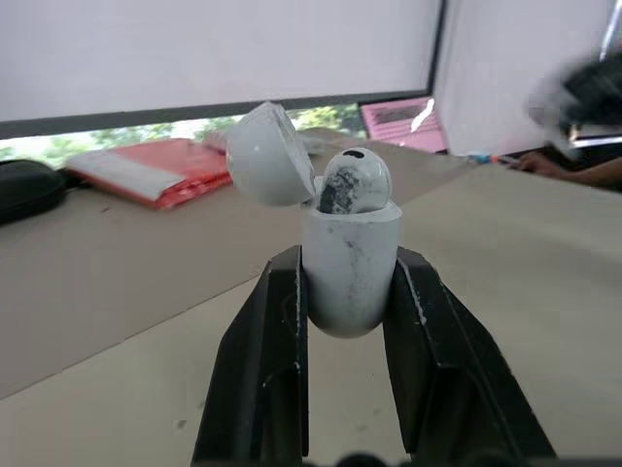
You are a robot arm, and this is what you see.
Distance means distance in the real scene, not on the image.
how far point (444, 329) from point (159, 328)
~204 millimeters.
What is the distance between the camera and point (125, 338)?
~221 millimeters.
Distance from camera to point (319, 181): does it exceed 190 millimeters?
No.
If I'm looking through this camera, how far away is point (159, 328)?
~229 millimeters.
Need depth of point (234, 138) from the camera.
~75 millimeters.
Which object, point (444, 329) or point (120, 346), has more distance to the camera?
Point (120, 346).
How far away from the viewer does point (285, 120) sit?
~76 millimeters.
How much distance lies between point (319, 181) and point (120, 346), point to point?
~189 millimeters.
